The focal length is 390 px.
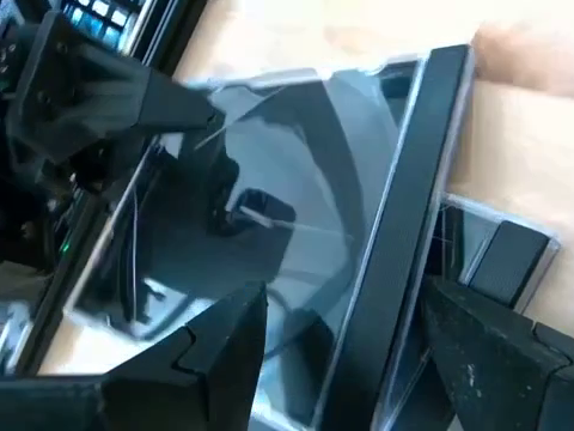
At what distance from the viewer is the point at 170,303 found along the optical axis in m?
0.179

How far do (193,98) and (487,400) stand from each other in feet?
0.503

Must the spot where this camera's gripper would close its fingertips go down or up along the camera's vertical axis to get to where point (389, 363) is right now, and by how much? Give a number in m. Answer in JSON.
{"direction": "down", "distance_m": 0.020}

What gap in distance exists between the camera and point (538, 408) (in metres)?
0.059

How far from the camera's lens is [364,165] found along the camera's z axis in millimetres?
129

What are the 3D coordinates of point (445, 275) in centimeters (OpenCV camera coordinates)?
(4.4, 1.7, 10.5)

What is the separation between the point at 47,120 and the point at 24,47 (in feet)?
0.099

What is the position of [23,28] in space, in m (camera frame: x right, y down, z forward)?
(-0.108, -0.077, 0.164)

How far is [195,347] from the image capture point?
2.65 inches

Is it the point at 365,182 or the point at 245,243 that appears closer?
the point at 365,182

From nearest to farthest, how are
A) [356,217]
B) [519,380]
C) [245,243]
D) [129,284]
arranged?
[519,380], [356,217], [245,243], [129,284]

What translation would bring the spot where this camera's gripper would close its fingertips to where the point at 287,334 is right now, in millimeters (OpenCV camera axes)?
(-15, 21, 25)

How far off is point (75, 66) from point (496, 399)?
0.624 ft

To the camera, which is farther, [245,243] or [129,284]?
[129,284]

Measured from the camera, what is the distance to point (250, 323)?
86 mm

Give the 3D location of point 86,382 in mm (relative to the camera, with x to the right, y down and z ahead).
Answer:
(-19, 16, 37)

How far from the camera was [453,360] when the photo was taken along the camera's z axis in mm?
87

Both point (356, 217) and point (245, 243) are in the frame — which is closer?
point (356, 217)

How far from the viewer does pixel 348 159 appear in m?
0.134

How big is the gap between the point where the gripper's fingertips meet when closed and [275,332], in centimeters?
4.0

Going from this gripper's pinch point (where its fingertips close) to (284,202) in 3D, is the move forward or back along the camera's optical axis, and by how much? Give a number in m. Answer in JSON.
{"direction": "forward", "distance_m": 0.040}

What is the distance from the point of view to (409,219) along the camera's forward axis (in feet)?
0.356

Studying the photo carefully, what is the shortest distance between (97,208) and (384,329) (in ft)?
0.790

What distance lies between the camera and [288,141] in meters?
0.155

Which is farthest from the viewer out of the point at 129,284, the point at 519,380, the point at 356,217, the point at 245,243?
the point at 129,284

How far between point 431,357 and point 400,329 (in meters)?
0.011
